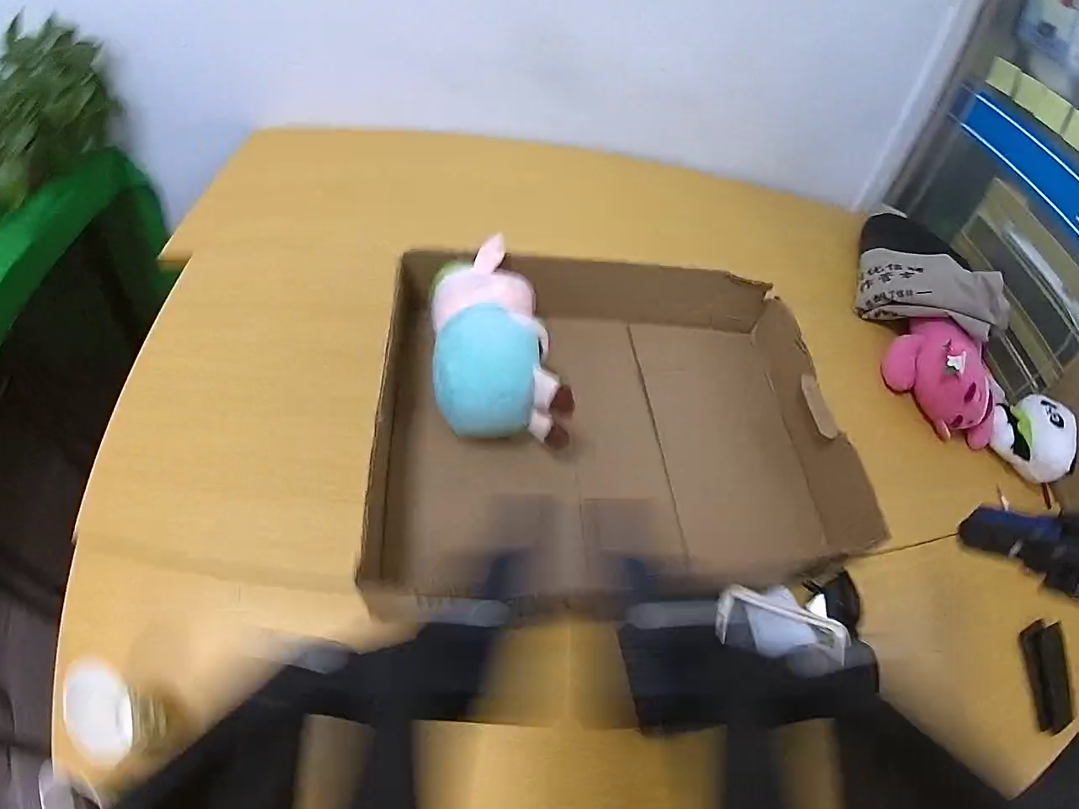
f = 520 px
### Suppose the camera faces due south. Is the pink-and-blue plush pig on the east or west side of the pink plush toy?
East

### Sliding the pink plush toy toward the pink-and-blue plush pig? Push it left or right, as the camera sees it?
Left

